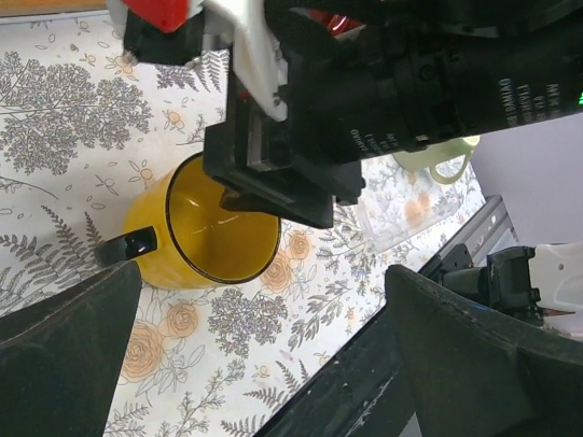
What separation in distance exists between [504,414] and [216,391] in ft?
0.949

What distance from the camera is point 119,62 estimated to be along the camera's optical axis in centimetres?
33.3

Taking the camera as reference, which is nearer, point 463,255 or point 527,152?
point 463,255

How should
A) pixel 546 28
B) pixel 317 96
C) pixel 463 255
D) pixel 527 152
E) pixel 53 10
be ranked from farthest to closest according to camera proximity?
pixel 527 152 → pixel 463 255 → pixel 53 10 → pixel 317 96 → pixel 546 28

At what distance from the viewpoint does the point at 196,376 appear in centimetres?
32.2

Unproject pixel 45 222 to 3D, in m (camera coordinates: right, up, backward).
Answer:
(-0.165, -0.002, -0.272)

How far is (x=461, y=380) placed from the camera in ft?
0.308

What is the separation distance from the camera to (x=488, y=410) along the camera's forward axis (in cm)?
8.3

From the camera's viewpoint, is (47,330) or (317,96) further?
(317,96)

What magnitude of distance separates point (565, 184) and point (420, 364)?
2.378 feet

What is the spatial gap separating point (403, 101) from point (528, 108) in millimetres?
42

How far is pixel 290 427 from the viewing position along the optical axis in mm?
373

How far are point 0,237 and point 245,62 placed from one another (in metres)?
0.212

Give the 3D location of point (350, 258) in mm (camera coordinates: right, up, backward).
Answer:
(65, -45, -473)

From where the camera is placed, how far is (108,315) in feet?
0.386

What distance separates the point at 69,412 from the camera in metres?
0.094

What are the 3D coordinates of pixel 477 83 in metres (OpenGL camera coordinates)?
(0.064, 0.046, -0.148)

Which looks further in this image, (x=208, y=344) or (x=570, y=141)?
(x=570, y=141)

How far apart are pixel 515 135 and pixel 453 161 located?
12.9 cm

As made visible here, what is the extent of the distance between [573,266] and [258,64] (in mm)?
416

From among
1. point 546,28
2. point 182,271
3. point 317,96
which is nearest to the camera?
point 546,28

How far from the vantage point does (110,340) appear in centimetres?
12.0

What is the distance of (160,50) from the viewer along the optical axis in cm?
12.4
